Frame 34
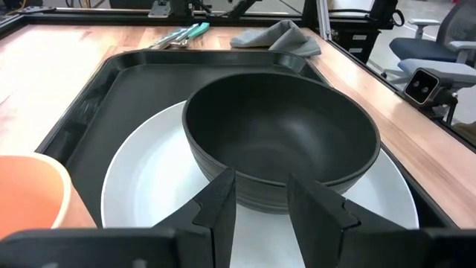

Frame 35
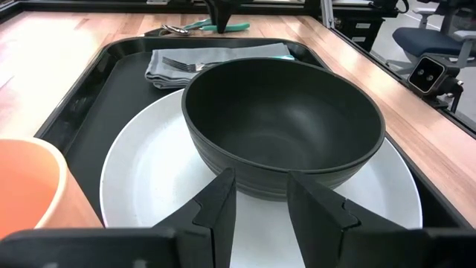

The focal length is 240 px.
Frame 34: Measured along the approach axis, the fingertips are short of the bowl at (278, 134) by 141 mm.
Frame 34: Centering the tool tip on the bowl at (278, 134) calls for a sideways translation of 30 mm to the right.
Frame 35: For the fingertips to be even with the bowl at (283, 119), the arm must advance 140 mm.
